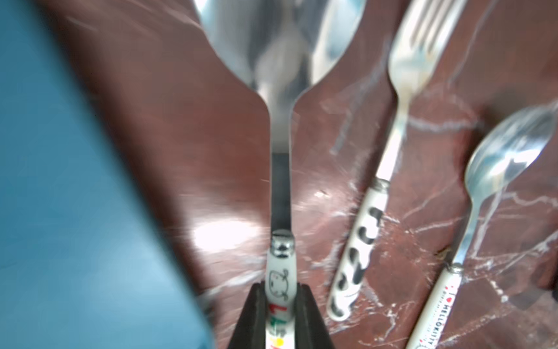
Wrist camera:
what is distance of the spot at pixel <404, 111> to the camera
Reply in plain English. It's about 4.2 inches away.
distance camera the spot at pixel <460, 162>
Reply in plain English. Somewhere near 4.8 inches.
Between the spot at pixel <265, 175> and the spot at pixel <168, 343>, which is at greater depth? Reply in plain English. the spot at pixel <168, 343>
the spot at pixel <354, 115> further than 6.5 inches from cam no
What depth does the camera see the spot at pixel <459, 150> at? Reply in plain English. 4.7 inches from the camera.
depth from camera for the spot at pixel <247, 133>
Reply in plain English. Depth: 4.1 inches.
